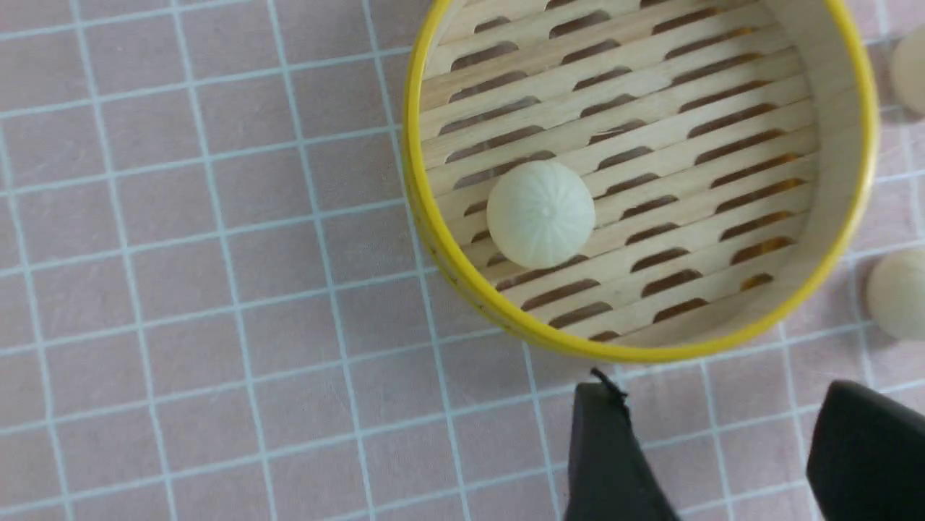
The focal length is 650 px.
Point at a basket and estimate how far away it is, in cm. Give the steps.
Location: (698, 100)
Edge pixels: (406, 181), (871, 181)
Size in the image = 871 - 406 = 465 px
True size ≈ 20.5 cm
Depth = focal length × true size / size in the image = 650 × 20.5 / 465 = 28.7 cm
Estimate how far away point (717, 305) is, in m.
0.314
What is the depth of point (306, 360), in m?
0.327
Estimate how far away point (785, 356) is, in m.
0.353
